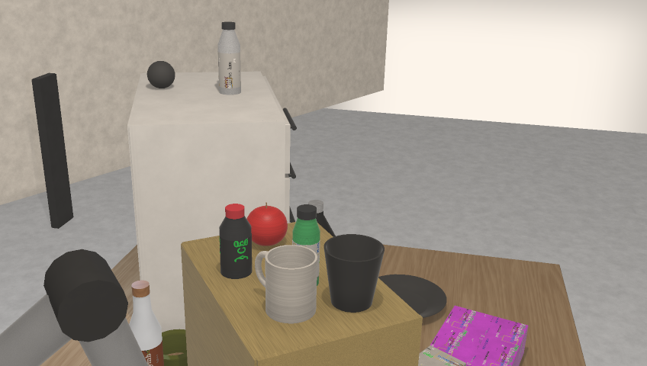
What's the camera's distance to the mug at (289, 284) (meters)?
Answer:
0.93
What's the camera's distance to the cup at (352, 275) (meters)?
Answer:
0.95
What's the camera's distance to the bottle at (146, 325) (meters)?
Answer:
1.18
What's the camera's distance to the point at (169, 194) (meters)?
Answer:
1.32
